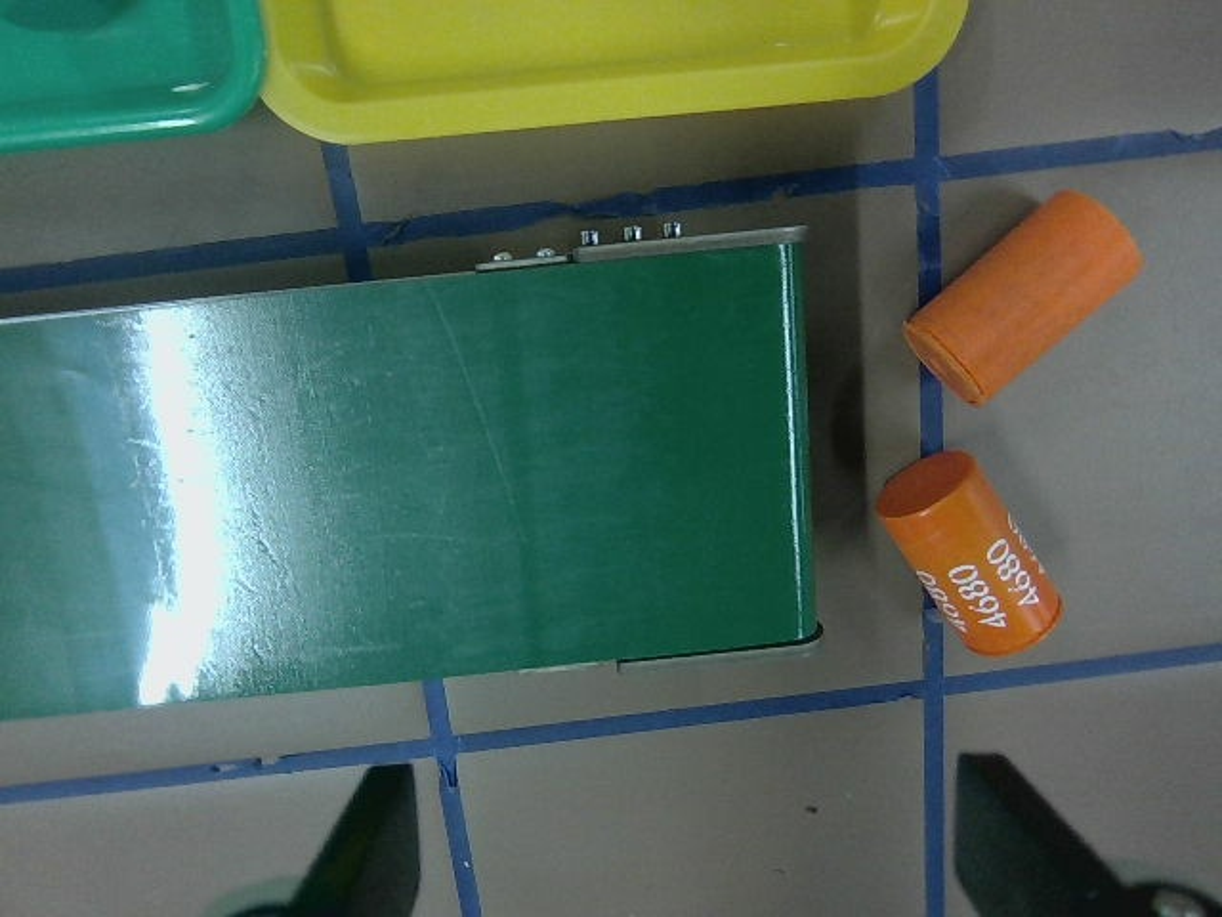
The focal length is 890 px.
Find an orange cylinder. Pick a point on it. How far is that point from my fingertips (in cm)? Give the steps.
Where the fingertips would meet: pixel (680, 778), depth ≈ 16.0 cm
Orange cylinder: pixel (940, 507), depth ≈ 35.9 cm
Ahead = object depth − fingertip depth = 35.9 − 16.0 = 19.9 cm
Right of the fingertips ≈ 12.0 cm
Down from the fingertips ≈ -3.8 cm
Total distance = √(ahead² + right² + down²) = √(19.9² + 12.0² + (-3.8)²) = 23.5 cm
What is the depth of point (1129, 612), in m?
0.42
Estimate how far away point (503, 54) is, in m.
0.34
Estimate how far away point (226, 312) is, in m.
0.30
